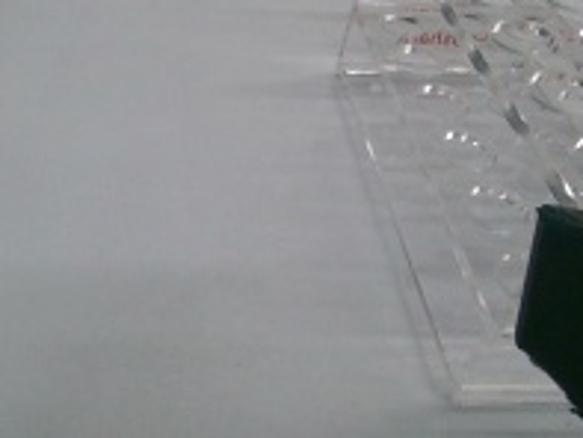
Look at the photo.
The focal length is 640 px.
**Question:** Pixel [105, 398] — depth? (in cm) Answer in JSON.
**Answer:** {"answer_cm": 16.0}

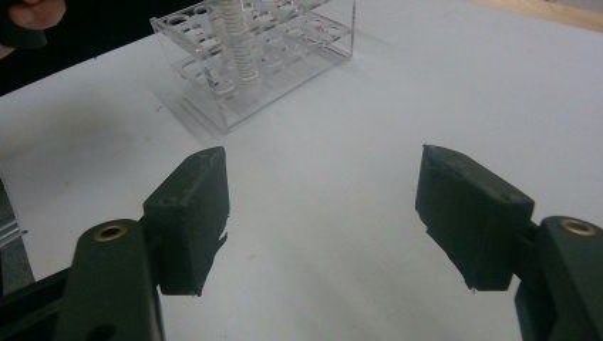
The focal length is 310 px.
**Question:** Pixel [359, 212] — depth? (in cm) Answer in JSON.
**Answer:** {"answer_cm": 19.9}

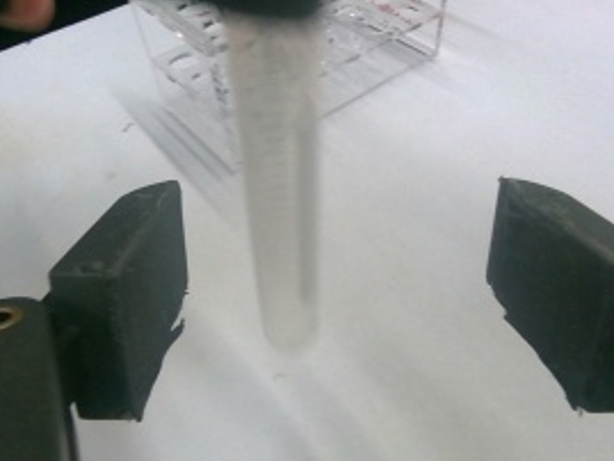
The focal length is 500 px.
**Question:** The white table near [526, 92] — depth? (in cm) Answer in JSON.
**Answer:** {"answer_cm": 28.2}

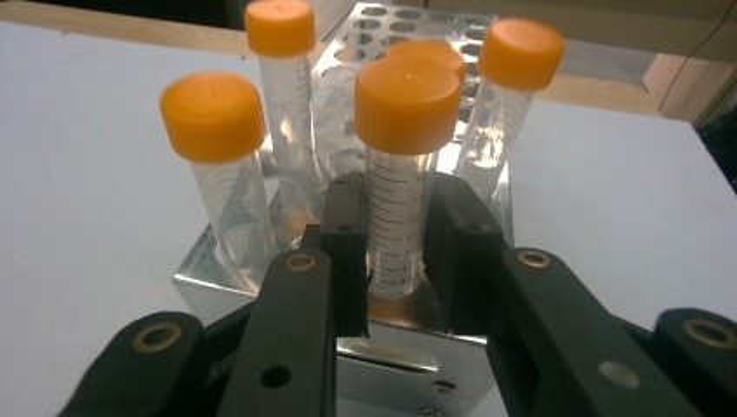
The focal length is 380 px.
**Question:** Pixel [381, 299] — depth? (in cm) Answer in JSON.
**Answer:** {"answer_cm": 9.5}

